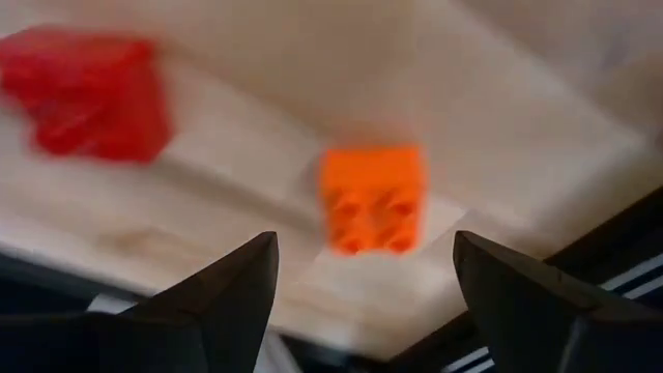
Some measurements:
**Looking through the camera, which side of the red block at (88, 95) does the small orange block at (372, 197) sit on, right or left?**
Right.

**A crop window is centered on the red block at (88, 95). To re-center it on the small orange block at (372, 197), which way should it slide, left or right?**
Right.

